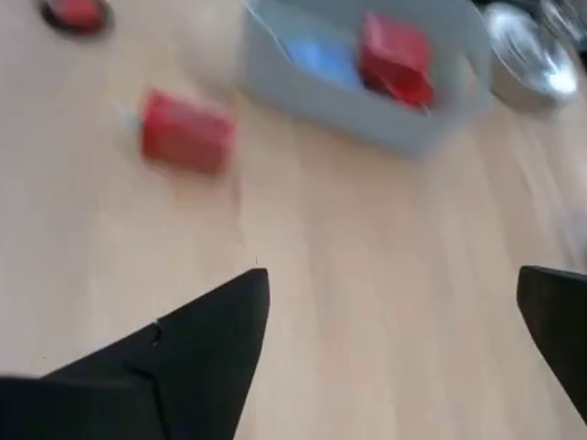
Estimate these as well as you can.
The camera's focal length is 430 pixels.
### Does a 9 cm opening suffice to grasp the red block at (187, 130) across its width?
Yes.

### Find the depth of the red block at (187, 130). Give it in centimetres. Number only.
27.3

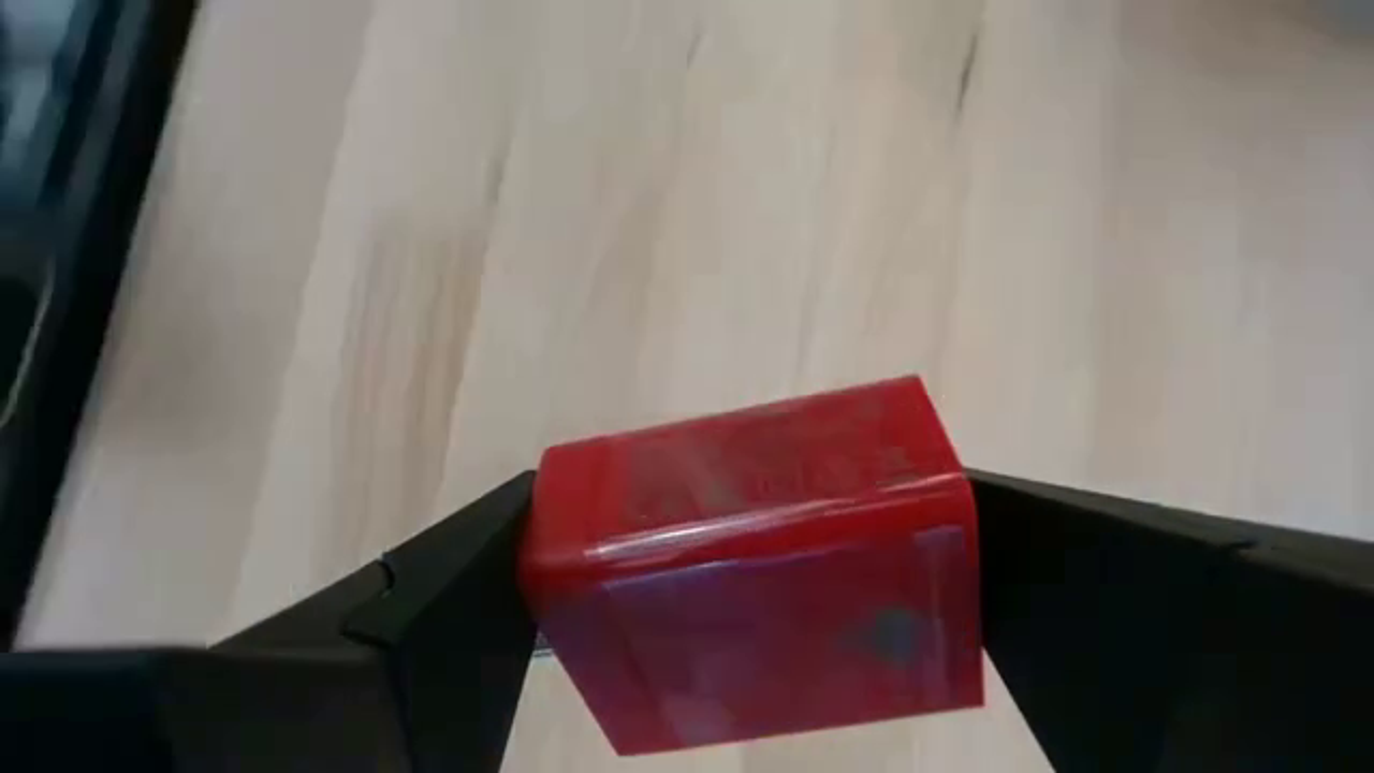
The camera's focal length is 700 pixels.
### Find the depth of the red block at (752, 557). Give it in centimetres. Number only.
8.0

